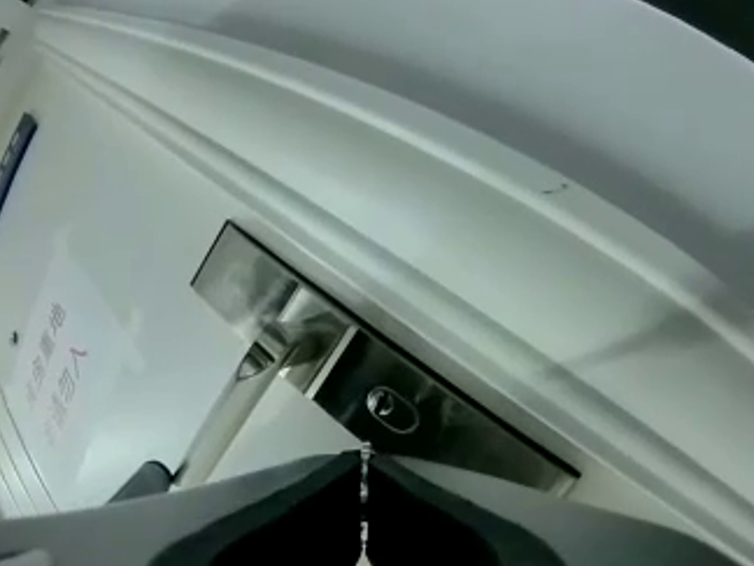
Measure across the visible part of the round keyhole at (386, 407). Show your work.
Physical size ~ 3.8 cm
Opposite edges: (368, 394), (415, 429)
Apparent size = sqrt((415 - 368)**2 + (429 - 394)**2) = 59 px
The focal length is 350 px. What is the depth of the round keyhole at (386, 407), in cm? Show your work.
Distance = focal length * physical size / apparent size = 350 * 3.8 / 59 = 22.5 cm
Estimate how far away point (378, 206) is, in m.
0.216
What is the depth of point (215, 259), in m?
0.304
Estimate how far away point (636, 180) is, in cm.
16.7
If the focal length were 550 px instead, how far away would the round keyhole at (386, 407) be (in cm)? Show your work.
Distance = focal length * physical size / apparent size = 550 * 3.8 / 59 = 35.4 cm
